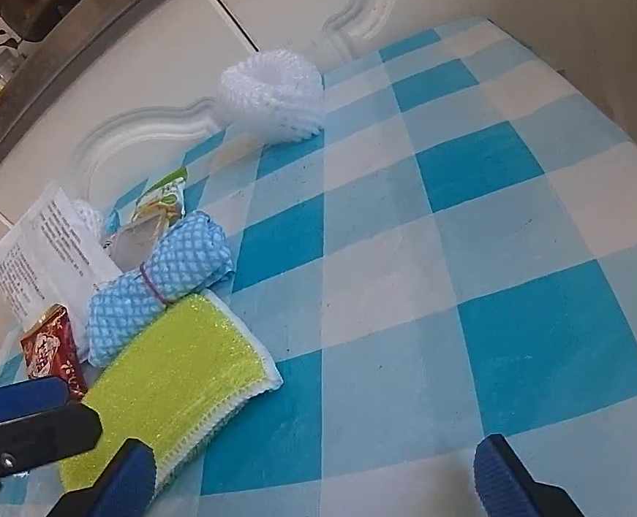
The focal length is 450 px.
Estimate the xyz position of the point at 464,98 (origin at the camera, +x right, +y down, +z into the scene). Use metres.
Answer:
(0.089, -0.102, 0.259)

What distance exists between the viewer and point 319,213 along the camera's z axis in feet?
0.82

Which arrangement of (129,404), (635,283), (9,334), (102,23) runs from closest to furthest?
(635,283)
(129,404)
(102,23)
(9,334)

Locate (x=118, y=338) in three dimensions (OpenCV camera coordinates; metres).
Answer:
(-0.109, 0.041, 0.227)

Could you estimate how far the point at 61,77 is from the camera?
1.297 feet

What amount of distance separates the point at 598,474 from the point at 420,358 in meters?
0.07

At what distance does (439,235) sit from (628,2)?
42.6cm

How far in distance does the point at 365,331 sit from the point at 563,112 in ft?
0.52

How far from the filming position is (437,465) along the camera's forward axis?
12.3 cm

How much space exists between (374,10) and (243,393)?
0.37m

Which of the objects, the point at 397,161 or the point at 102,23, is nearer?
the point at 397,161

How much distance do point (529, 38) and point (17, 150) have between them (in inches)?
23.17

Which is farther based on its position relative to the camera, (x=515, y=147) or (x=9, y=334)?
(x=9, y=334)

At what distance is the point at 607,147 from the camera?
0.569ft

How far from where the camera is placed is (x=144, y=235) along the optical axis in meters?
0.31

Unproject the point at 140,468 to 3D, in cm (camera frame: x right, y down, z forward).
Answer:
(-4.4, 5.0, 9.6)

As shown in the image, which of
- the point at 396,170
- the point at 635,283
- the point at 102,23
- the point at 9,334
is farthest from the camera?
the point at 9,334

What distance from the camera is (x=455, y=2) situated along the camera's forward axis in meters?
0.38

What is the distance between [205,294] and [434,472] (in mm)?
149

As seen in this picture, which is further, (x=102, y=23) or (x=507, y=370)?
(x=102, y=23)

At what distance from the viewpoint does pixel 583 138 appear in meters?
0.18

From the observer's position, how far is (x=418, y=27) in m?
0.40

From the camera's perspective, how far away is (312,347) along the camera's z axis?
0.18 metres
